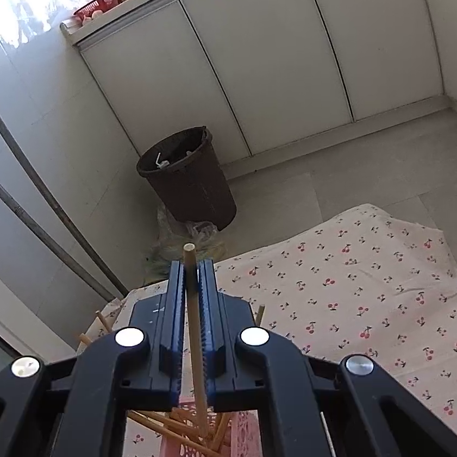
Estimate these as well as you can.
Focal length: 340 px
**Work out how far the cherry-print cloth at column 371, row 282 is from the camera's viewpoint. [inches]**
15.4 inches

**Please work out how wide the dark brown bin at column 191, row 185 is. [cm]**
21.3 centimetres

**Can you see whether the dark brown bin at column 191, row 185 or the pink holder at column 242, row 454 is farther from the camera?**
the dark brown bin

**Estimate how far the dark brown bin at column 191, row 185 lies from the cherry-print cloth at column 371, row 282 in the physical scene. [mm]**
660 millimetres

